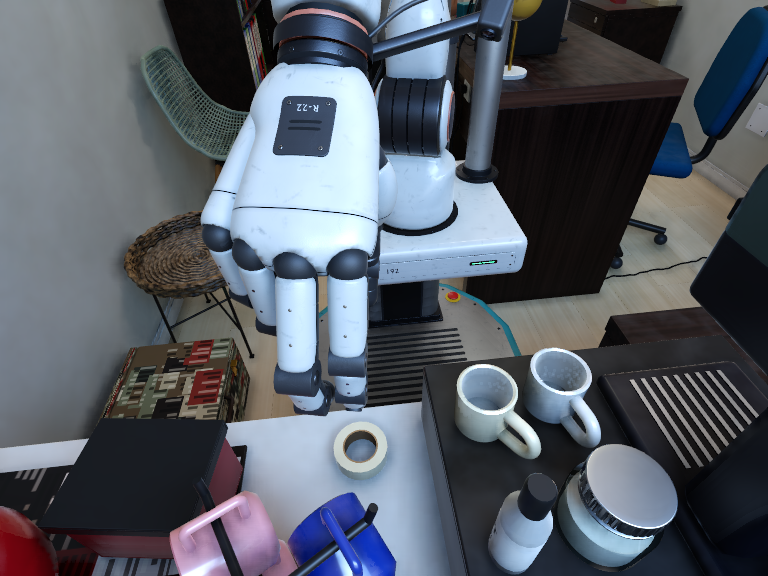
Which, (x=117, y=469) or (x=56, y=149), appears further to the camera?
(x=56, y=149)

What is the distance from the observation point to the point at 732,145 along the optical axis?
7.113 feet

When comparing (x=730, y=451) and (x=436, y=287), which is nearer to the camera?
(x=730, y=451)

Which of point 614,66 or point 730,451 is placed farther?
point 614,66

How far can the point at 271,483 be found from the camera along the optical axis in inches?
18.28

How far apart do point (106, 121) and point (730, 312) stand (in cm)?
161.4

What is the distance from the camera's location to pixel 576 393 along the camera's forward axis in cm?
36.0

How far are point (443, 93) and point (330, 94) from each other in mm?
449

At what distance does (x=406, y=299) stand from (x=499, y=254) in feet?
1.618

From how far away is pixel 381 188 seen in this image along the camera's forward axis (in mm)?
282

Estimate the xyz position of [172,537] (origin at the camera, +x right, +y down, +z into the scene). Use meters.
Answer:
(-0.133, 0.157, 0.267)

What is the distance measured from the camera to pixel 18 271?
930mm

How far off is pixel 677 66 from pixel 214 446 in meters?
3.147

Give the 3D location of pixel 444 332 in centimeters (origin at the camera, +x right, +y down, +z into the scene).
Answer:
(17.5, 12.9, 122.5)

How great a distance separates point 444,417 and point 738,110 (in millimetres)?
1585

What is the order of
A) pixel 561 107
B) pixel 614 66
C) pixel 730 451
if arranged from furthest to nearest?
1. pixel 614 66
2. pixel 561 107
3. pixel 730 451

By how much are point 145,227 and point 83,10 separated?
66.2cm

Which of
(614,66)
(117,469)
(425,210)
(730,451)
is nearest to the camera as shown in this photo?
(730,451)

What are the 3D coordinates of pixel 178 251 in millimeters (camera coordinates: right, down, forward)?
(-682, -121, 1406)

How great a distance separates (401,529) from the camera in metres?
0.426

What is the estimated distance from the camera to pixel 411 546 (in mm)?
414

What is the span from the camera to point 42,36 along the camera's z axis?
107.7 centimetres

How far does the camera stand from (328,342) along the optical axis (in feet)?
3.977
